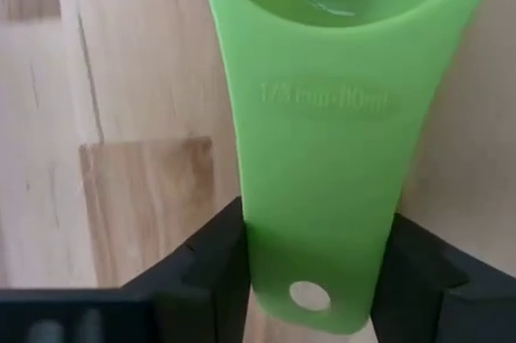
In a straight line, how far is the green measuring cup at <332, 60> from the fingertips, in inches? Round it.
roughly 2in
